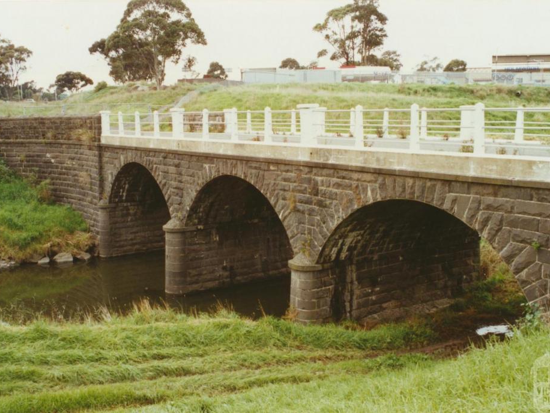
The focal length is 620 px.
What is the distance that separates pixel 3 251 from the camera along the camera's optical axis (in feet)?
87.4

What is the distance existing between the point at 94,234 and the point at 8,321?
10.8m

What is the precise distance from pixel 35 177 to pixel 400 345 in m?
24.0

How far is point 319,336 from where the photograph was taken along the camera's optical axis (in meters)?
13.7

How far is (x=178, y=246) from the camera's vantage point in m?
21.4

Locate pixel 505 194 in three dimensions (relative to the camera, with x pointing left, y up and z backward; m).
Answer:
(-3.80, 0.20, -10.28)

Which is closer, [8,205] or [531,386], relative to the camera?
[531,386]

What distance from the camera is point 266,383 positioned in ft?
35.5

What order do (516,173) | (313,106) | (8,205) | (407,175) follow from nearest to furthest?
(516,173), (407,175), (313,106), (8,205)

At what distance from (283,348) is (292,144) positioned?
5.15m

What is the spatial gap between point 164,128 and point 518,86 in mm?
22532

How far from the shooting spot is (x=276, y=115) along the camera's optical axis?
34407 millimetres

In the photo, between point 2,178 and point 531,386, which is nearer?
point 531,386

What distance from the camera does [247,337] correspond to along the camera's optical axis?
42.5 ft

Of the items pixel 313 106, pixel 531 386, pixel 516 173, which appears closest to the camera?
pixel 531 386

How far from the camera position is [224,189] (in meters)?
20.9

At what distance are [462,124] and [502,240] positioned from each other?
511cm

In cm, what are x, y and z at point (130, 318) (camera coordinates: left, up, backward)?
(339, -262, -1471)

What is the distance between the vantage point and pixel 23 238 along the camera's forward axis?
88.9ft

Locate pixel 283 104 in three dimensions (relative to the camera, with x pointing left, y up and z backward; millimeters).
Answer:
(-485, 6060, -37310)

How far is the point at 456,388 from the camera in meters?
7.32

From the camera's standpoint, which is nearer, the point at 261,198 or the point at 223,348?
the point at 223,348

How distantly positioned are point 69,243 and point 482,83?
2966cm
